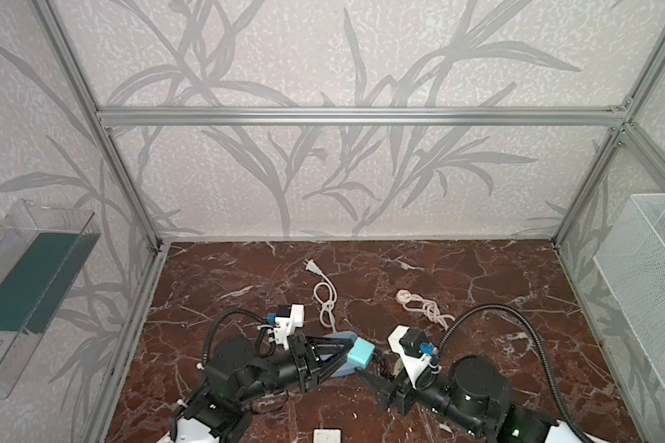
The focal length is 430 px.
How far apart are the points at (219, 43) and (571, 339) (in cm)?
103.8
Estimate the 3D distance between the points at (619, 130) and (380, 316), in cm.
70.4
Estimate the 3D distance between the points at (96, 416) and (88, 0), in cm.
85.1
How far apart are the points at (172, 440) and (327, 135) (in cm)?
76.4
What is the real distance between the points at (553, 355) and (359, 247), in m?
0.57
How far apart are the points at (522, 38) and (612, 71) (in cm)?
22.3
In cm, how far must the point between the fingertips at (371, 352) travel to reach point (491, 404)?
22.3
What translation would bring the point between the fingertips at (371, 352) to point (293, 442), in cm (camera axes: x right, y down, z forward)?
-14.7, 21.3, 15.7
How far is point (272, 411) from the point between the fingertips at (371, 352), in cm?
32.4
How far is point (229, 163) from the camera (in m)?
1.09
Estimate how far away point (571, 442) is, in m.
0.53
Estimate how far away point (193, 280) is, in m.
1.15
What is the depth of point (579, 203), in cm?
115.3
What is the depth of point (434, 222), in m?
1.25
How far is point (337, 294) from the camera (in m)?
1.11
